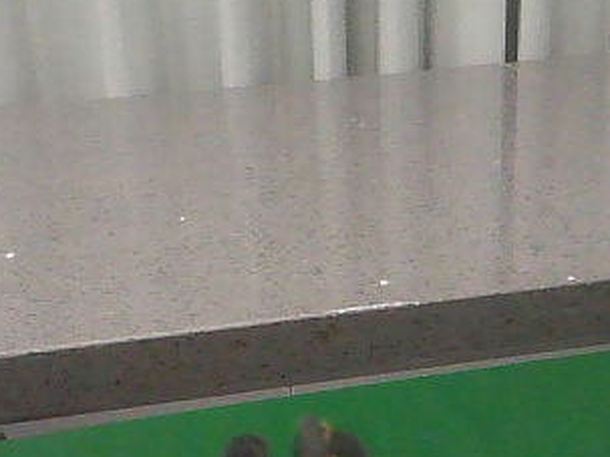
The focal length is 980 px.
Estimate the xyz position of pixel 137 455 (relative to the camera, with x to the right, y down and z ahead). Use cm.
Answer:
(-8.2, 11.1, 47.7)

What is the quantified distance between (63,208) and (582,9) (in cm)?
75.6

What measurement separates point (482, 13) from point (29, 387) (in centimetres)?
84.2

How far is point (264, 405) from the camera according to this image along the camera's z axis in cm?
51.5

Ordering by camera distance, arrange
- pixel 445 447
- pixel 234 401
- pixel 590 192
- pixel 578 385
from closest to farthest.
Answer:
pixel 445 447, pixel 578 385, pixel 234 401, pixel 590 192

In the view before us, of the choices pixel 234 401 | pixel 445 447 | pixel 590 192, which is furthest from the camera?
pixel 590 192

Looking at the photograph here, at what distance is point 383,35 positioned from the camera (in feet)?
3.98

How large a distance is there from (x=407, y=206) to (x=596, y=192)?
0.464 feet

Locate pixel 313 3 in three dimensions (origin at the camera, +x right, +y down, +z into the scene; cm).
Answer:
(0.9, -26.4, 117.8)

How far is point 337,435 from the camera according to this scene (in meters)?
0.11

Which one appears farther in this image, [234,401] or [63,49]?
[63,49]

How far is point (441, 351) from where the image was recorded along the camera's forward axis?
0.58m

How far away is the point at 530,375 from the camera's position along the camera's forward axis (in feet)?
1.74

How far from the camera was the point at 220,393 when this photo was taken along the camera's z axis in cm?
56.6

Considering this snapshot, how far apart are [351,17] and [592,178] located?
1.692 ft

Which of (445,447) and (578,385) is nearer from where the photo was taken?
(445,447)

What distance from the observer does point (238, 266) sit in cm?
63.7

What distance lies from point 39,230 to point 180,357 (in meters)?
0.23

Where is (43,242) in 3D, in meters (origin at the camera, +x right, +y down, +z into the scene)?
(-0.187, 0.010, 0.704)

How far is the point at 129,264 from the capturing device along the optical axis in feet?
2.14

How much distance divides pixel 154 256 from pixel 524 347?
24.9 centimetres

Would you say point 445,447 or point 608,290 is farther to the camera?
point 608,290

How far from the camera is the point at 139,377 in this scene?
553 mm
